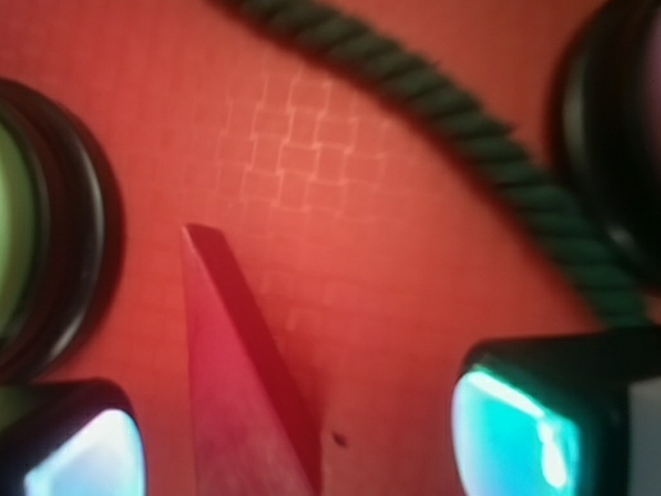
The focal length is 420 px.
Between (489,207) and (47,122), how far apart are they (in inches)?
4.46

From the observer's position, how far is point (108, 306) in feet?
0.356

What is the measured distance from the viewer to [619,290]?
100mm

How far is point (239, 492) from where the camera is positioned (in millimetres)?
74

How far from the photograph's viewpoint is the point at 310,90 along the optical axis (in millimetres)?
111

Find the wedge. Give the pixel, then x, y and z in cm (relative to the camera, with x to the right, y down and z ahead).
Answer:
[238,404], at (-1.7, 2.9, 7.5)

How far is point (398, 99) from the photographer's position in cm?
10.7

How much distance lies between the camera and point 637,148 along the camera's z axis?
0.281ft

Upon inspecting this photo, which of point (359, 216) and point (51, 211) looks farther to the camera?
point (359, 216)

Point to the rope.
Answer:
[449, 133]

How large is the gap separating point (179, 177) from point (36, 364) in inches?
2.34

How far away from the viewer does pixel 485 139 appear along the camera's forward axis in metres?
0.101

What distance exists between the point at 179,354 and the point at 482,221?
0.086 m

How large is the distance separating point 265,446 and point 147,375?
49mm

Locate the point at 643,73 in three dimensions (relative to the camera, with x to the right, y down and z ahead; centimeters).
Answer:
(6.3, -3.5, 8.3)

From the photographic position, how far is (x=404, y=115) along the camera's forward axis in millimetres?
111

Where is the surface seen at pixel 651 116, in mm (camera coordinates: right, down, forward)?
(64, -26, 82)

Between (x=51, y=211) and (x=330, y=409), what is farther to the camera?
(x=330, y=409)
